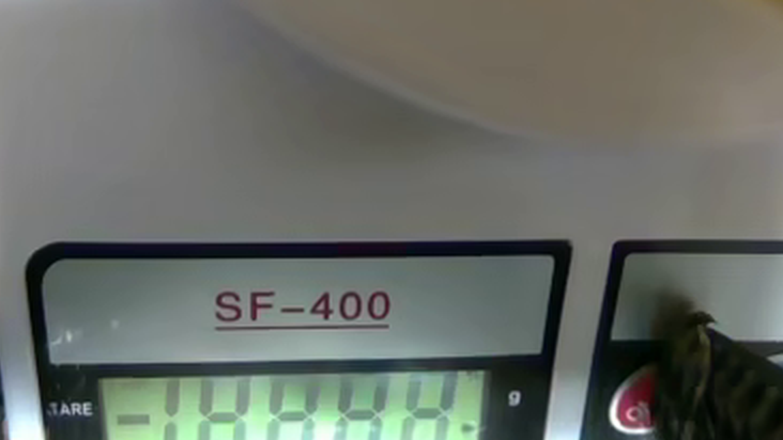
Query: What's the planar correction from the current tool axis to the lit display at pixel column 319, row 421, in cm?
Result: left: 0.2 centimeters, then down: 0.5 centimeters
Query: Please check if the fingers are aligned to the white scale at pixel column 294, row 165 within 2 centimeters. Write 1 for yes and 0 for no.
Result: 0
